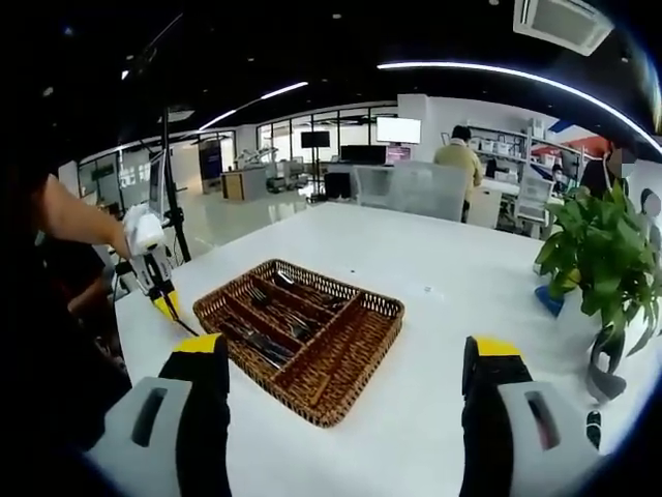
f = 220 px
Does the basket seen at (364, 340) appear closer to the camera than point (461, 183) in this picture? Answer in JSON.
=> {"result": true}
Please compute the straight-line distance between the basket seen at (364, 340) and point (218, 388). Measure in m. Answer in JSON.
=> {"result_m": 0.329}
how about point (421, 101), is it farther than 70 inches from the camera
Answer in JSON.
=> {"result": true}
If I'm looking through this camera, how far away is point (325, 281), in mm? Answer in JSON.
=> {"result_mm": 470}
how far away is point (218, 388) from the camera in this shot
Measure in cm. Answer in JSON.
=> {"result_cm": 6.3}
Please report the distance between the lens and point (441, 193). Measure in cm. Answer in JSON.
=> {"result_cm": 109.7}
